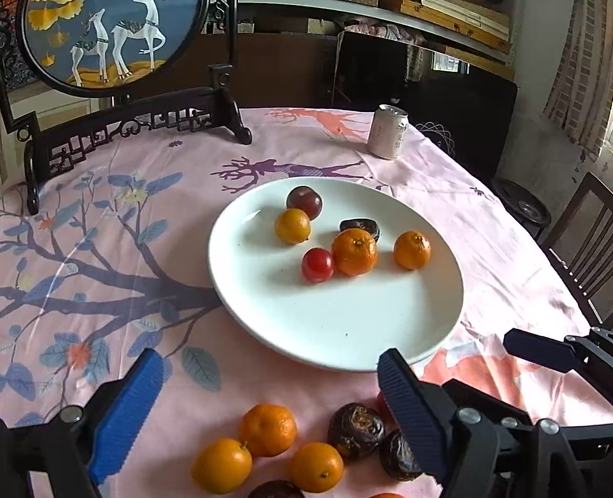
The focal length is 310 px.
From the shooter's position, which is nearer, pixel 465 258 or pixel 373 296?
pixel 373 296

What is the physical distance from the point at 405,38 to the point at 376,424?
1.496 meters

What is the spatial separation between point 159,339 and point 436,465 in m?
0.235

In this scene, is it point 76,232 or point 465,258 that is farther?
point 465,258

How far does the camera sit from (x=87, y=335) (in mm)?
220

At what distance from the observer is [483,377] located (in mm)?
247

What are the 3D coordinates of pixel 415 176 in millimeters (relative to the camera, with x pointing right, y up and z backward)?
(180, 119, -485)

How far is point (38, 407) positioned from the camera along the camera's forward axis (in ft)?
0.520

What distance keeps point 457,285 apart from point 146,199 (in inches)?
14.96

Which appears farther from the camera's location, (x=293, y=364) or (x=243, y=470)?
(x=293, y=364)

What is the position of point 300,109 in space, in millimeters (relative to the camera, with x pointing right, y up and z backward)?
(-8, 326, -686)

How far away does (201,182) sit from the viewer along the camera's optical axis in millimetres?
400

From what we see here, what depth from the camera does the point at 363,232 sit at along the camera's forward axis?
0.305 m

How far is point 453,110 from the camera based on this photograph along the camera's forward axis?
1.213 metres

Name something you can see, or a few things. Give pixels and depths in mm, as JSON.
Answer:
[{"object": "cloth", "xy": [15, 259], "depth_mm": 263}, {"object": "plate", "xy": [346, 341], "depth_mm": 254}, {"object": "red cherry tomato", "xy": [316, 264], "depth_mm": 285}, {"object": "mandarin", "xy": [354, 252], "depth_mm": 294}]

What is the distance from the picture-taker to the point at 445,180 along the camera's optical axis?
0.508 meters

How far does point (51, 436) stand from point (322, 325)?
23.0cm

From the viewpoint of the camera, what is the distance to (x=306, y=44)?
3.290 ft
